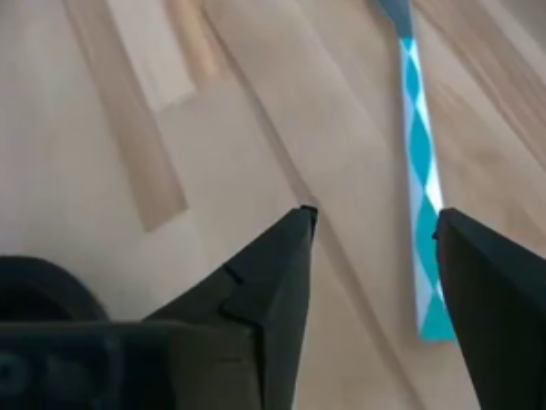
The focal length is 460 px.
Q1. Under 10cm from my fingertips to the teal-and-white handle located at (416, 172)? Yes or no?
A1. Yes

